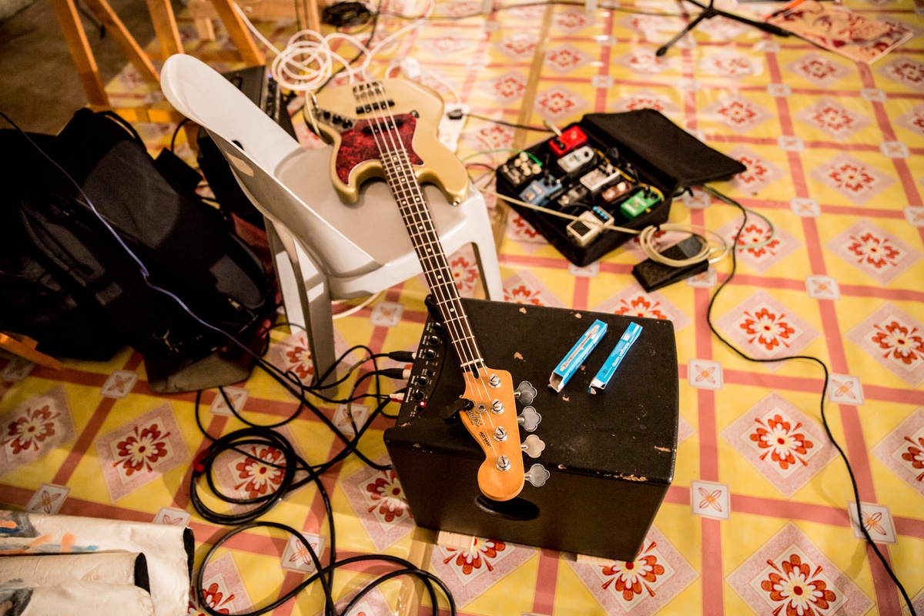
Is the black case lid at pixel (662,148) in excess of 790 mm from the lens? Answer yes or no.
yes
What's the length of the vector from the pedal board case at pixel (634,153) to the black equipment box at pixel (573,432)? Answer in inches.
about 39.1 in
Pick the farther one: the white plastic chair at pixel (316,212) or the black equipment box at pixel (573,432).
the white plastic chair
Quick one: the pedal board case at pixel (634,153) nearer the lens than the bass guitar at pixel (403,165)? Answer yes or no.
no
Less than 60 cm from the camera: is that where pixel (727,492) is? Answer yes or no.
no
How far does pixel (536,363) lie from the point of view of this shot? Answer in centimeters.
about 112.2 cm
